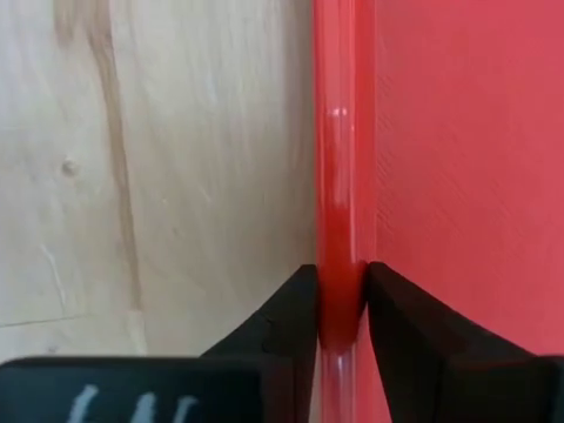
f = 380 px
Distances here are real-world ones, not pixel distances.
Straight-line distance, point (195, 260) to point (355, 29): 7.5cm.
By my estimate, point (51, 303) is 10.8cm from the camera.
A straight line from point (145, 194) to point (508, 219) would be 11.1cm long.
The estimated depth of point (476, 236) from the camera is 11.7cm.
